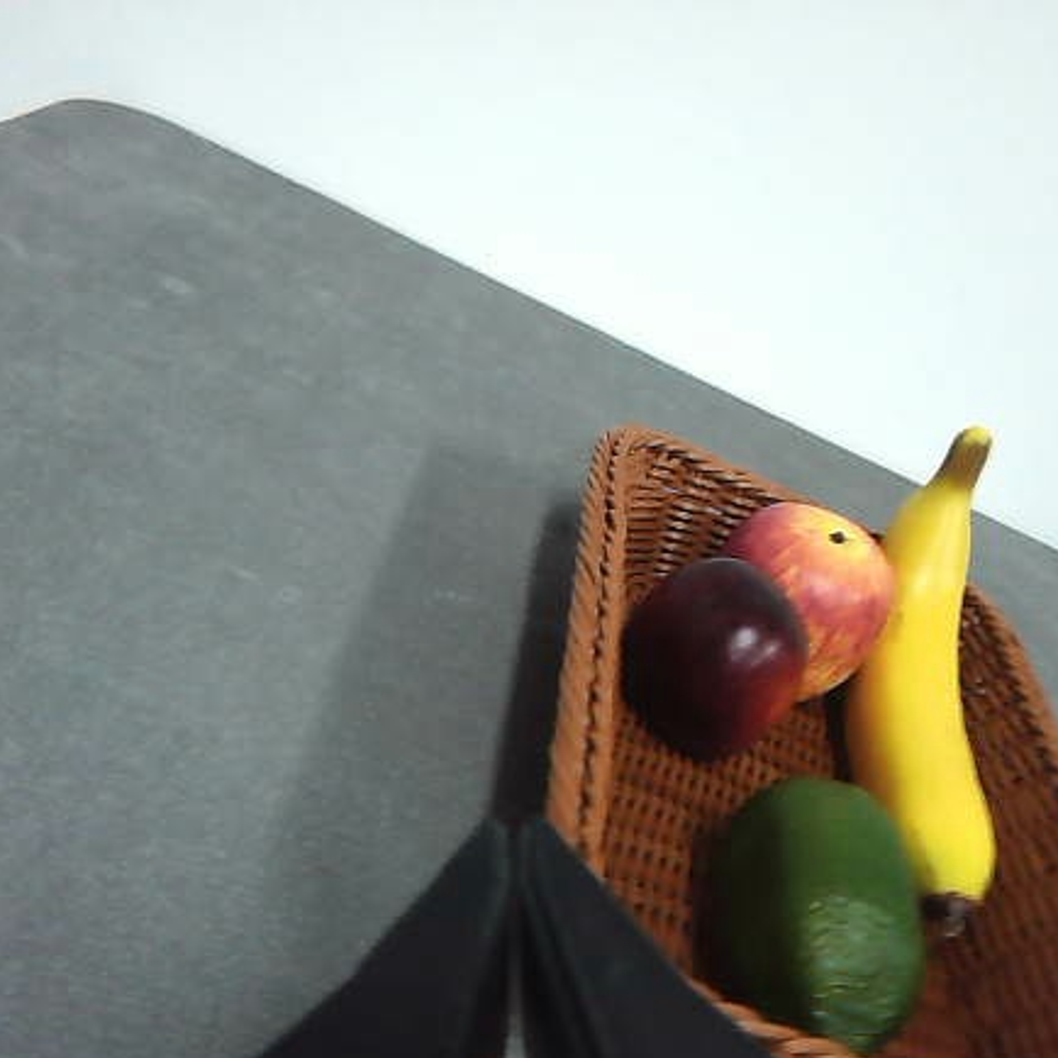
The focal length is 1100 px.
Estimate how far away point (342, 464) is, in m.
0.47
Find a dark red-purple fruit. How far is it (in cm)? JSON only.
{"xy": [715, 654], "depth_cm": 36.6}
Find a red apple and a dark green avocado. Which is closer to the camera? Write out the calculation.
Red apple: at (820, 588), depth ~ 40.8 cm
Dark green avocado: at (815, 910), depth ~ 28.8 cm
Comparison: 28.8 < 40.8
Closer: dark green avocado
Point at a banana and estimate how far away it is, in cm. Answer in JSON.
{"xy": [917, 708], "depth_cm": 40.9}
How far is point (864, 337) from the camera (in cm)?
72.8
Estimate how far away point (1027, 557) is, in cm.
75.4
